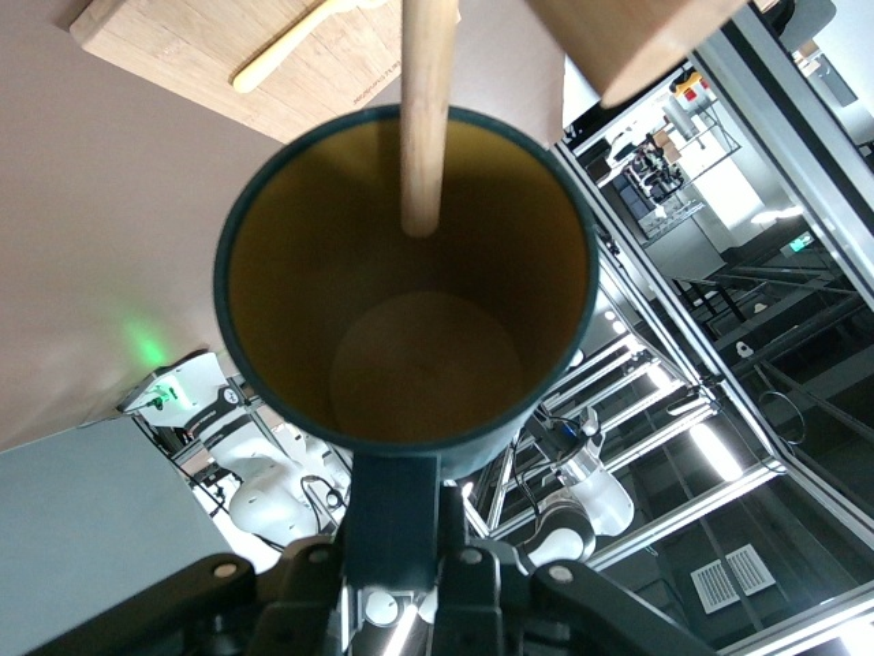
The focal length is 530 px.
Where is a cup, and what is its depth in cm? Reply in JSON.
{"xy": [411, 351], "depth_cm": 20.0}
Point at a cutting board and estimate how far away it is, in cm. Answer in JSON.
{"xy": [189, 47], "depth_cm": 38.4}
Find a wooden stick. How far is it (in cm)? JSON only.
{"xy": [419, 164], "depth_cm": 11.9}
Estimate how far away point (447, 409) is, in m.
0.192
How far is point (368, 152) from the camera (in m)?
0.134
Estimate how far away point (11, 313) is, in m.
0.566
